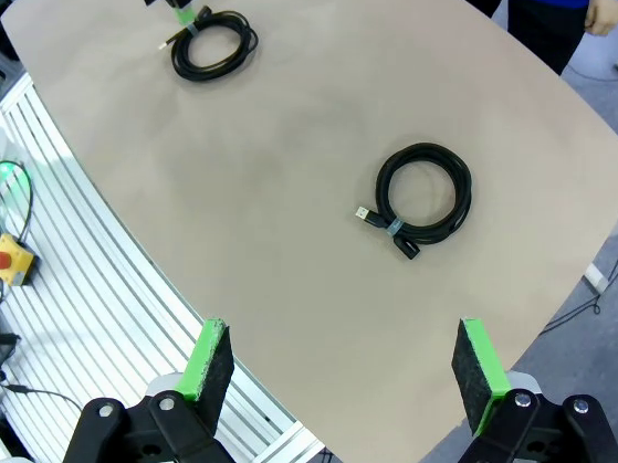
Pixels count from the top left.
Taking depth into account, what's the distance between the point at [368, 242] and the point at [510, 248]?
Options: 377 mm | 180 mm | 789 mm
180 mm
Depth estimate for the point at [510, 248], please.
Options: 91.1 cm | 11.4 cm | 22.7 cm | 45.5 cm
45.5 cm
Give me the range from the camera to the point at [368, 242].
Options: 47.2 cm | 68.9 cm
47.2 cm
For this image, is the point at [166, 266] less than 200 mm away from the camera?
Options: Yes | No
No
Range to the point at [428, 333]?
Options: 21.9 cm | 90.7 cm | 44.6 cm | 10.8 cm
44.6 cm
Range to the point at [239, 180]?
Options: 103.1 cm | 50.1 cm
50.1 cm
